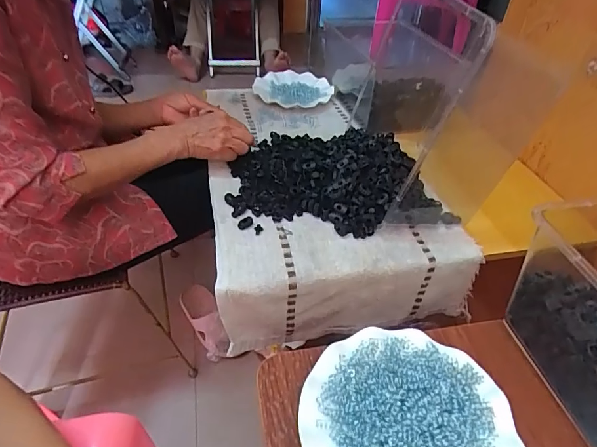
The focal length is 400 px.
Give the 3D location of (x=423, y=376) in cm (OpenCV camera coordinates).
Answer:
(11.4, 14.0, 36.3)

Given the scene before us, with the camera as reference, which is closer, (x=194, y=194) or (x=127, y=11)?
(x=194, y=194)

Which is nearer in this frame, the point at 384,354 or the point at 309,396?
the point at 309,396

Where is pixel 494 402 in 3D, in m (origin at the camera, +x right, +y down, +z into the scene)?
(0.178, 0.162, 0.358)

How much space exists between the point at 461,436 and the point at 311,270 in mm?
255

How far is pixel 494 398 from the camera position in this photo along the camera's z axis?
1.187 feet

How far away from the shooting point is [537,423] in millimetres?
373

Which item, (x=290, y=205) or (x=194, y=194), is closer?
(x=290, y=205)

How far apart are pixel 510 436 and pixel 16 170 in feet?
2.02

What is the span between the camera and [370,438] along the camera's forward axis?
328 millimetres

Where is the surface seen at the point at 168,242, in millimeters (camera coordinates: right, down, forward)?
(-234, 35, 716)

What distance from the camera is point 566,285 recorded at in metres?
0.41

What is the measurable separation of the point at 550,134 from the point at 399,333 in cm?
51.2

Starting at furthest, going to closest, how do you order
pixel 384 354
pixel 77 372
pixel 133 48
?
pixel 133 48
pixel 77 372
pixel 384 354

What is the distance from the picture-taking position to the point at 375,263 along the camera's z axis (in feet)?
1.77

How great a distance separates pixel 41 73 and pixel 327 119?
487mm

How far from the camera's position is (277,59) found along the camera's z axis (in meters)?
1.73

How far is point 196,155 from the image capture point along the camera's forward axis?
63.6 cm

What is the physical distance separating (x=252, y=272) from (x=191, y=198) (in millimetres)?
329

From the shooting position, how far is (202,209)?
2.616 ft

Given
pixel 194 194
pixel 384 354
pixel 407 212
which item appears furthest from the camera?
pixel 194 194

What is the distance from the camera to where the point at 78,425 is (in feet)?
1.23

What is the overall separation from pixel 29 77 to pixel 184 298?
631 millimetres
